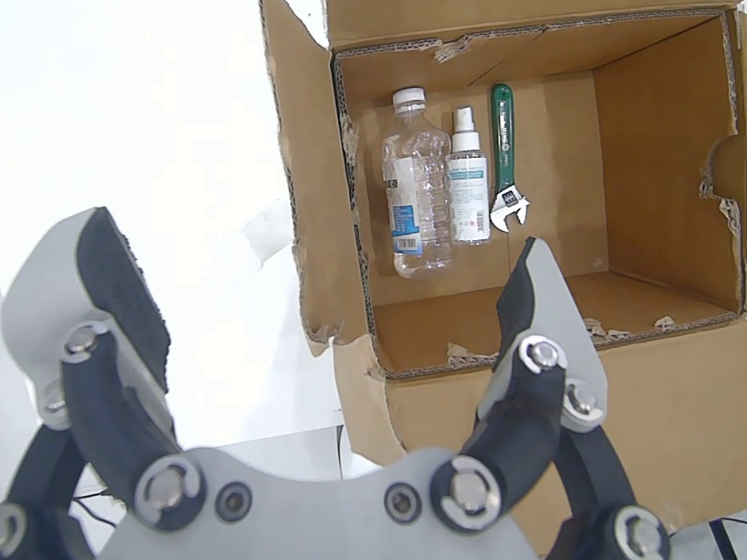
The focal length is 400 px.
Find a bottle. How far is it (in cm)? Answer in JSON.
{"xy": [415, 153], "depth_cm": 38.3}
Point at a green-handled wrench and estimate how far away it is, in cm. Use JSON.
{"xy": [508, 198], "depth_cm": 43.2}
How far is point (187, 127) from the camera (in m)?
0.422
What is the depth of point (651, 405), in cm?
26.7
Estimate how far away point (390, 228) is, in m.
0.435
